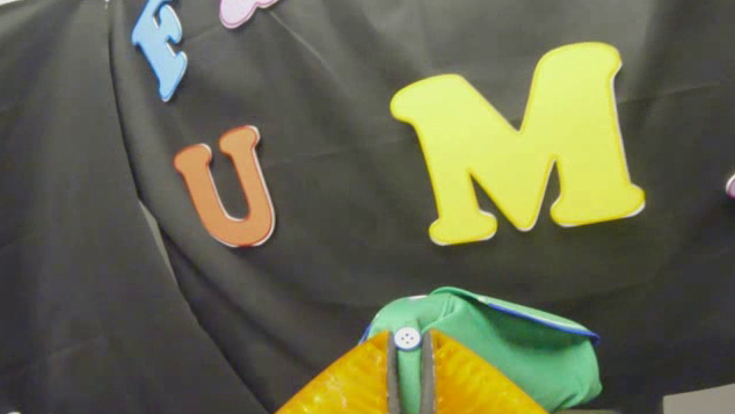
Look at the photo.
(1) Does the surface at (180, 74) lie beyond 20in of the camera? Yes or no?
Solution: Yes.
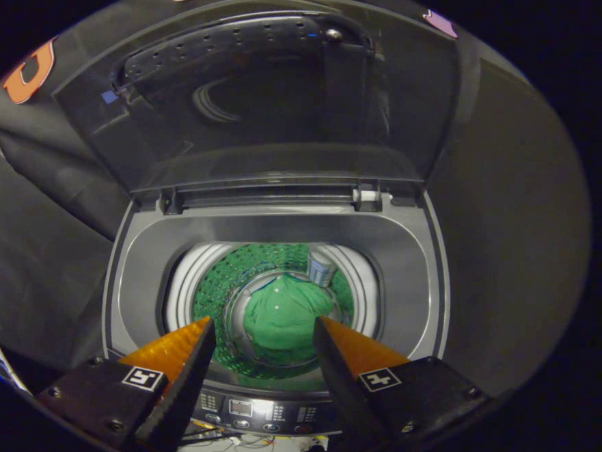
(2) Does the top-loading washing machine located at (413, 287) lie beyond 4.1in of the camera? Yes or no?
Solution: Yes.
